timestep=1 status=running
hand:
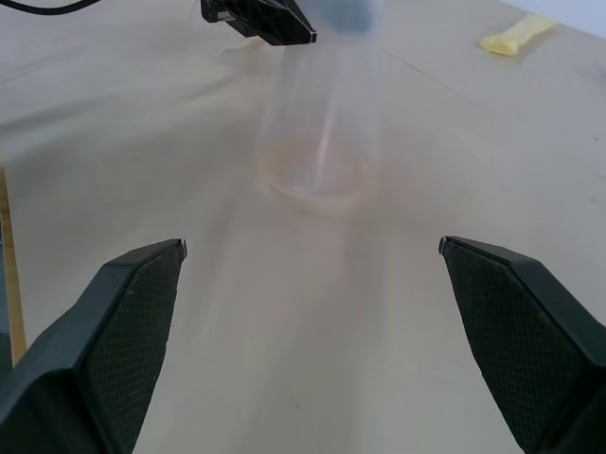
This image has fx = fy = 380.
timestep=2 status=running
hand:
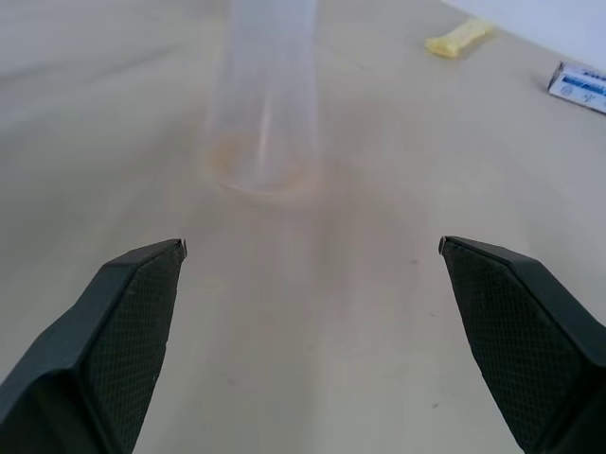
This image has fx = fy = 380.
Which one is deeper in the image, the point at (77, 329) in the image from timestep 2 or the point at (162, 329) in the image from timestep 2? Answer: point at (162, 329) in the image from timestep 2
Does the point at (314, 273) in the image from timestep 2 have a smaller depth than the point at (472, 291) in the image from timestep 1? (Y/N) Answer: N
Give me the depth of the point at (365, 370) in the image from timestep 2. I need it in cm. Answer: 18.0
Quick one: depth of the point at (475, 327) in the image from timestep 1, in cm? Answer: 8.5
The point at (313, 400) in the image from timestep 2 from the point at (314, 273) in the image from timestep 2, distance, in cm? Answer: 7.1
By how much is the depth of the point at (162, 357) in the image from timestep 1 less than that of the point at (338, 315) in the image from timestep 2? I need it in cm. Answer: 11.8
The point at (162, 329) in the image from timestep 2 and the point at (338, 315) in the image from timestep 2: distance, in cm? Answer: 13.0
